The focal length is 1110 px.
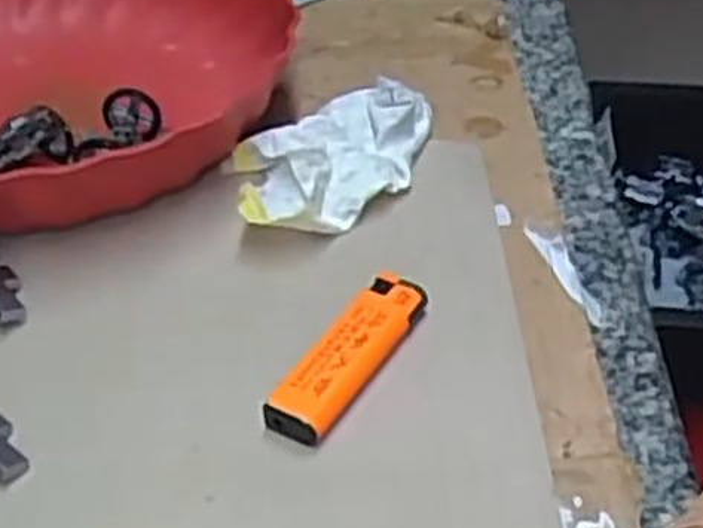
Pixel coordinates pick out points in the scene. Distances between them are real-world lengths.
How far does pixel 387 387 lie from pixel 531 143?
18.6 cm

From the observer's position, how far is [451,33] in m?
0.619

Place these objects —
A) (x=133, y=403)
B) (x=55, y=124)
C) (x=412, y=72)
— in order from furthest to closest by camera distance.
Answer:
(x=412, y=72) > (x=55, y=124) > (x=133, y=403)

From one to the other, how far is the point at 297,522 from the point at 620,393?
0.132 metres

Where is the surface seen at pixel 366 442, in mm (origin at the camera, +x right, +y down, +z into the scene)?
(5, 61, 385)

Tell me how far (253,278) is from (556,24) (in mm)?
293

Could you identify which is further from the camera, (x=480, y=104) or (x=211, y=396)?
(x=480, y=104)

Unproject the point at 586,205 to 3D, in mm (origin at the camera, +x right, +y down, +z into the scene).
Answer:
(109, -27, 509)

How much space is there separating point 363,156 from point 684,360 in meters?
0.307

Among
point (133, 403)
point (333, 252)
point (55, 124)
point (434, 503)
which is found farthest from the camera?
point (55, 124)

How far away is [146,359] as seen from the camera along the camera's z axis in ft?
1.416

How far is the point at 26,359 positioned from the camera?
0.435 m

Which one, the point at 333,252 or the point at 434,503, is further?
the point at 333,252

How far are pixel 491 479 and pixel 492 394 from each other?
0.040m

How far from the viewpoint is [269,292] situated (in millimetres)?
457

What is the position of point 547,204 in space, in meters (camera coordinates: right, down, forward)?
(0.089, -0.027, 0.498)

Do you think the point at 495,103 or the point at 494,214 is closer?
the point at 494,214

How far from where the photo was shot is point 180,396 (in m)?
0.418

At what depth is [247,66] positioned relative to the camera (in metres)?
0.586

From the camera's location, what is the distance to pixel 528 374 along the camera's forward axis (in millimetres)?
415

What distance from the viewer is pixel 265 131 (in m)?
0.501

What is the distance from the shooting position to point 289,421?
39.2 centimetres
